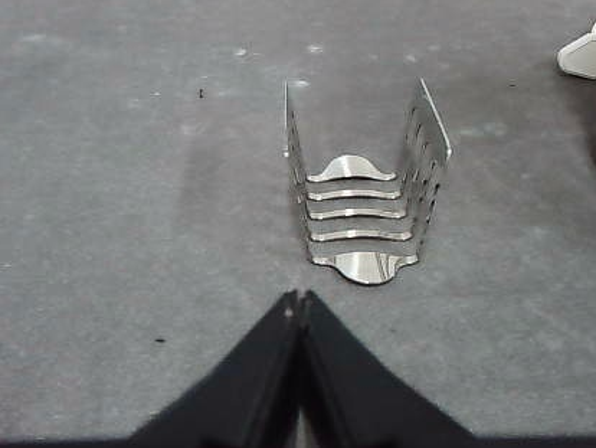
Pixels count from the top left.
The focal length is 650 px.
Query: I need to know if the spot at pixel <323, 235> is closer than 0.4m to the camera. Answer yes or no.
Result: Yes
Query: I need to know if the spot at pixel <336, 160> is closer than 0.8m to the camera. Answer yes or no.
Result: Yes
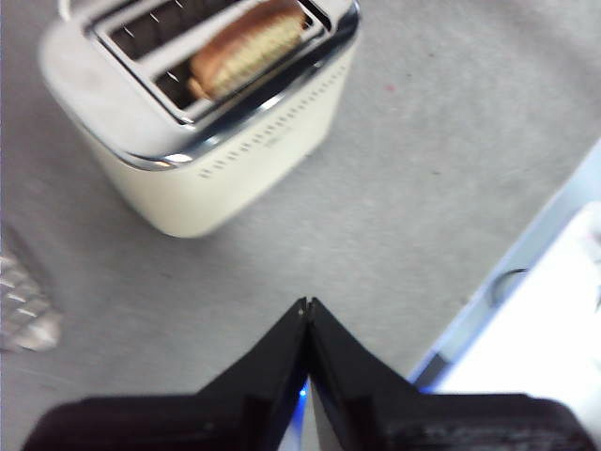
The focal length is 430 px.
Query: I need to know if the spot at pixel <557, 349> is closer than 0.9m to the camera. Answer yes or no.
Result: Yes
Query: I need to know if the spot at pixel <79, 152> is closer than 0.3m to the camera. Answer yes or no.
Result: No
